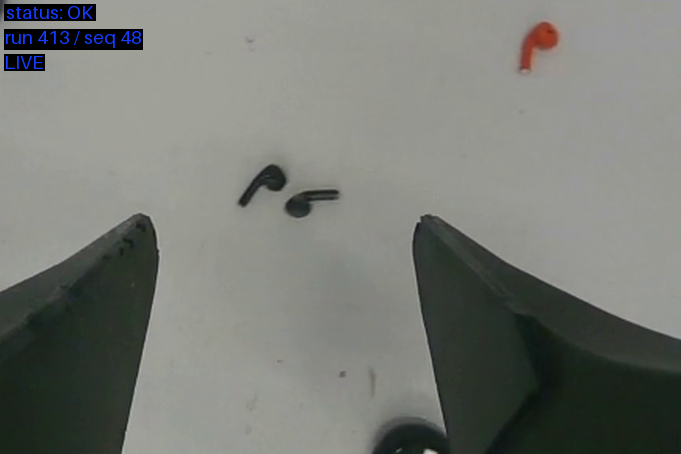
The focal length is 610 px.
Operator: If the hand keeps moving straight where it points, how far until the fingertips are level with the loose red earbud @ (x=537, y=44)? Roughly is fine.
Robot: roughly 0.19 meters
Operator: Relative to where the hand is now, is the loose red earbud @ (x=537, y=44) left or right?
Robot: right
